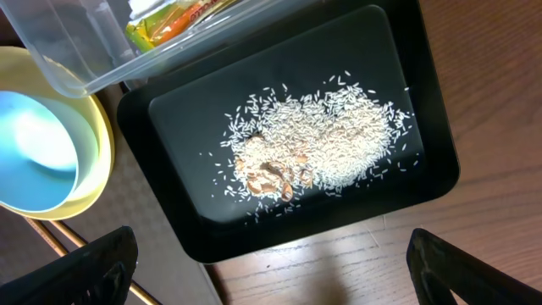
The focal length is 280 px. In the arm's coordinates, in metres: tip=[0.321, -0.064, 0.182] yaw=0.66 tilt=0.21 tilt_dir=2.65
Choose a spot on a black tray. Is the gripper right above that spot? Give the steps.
Black tray: at (358, 36)
Where the gripper would land: (285, 142)
Gap right in the image: about 0.064 m
Gap up in the image: about 0.099 m
Image right, in the arm's axes = (cos(yaw), sin(yaw)) = (cos(0.66), sin(0.66)) = (0.790, 0.613)
Image up, in the arm's axes = (-sin(yaw), cos(yaw)) = (-0.613, 0.790)
Move = gap right * image right + gap up * image up = 0.064 * (0.790, 0.613) + 0.099 * (-0.613, 0.790) = (-0.010, 0.117) m
Target = tip + move = (0.321, -0.064) + (-0.010, 0.117) = (0.311, 0.053) m
Length of the move = sqrt((-0.010)^2 + 0.117^2) = 0.117 m
Lined up (within 0.02 m)? 0.117 >= 0.02, so no
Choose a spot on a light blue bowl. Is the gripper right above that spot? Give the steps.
Light blue bowl: at (38, 156)
Where the gripper would land: (285, 142)
Gap right in the image: about -0.281 m
Gap up in the image: about -0.025 m
Image right, in the arm's axes = (cos(yaw), sin(yaw)) = (cos(0.66), sin(0.66)) = (0.790, 0.613)
Image up, in the arm's axes = (-sin(yaw), cos(yaw)) = (-0.613, 0.790)
Move = gap right * image right + gap up * image up = -0.281 * (0.790, 0.613) + (-0.025) * (-0.613, 0.790) = (-0.207, -0.192) m
Target = tip + move = (0.321, -0.064) + (-0.207, -0.192) = (0.114, -0.256) m
Length of the move = sqrt((-0.207)^2 + (-0.192)^2) = 0.282 m
Lined up (within 0.02 m)? 0.282 >= 0.02, so no
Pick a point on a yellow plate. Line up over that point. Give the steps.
Yellow plate: at (23, 80)
Where the gripper would land: (285, 142)
Gap right in the image: about -0.279 m
Gap up in the image: about 0.060 m
Image right, in the arm's axes = (cos(yaw), sin(yaw)) = (cos(0.66), sin(0.66)) = (0.790, 0.613)
Image up, in the arm's axes = (-sin(yaw), cos(yaw)) = (-0.613, 0.790)
Move = gap right * image right + gap up * image up = -0.279 * (0.790, 0.613) + 0.060 * (-0.613, 0.790) = (-0.257, -0.124) m
Target = tip + move = (0.321, -0.064) + (-0.257, -0.124) = (0.064, -0.188) m
Length of the move = sqrt((-0.257)^2 + (-0.124)^2) = 0.285 m
Lined up to begin with (within 0.02 m)? 0.285 >= 0.02, so no
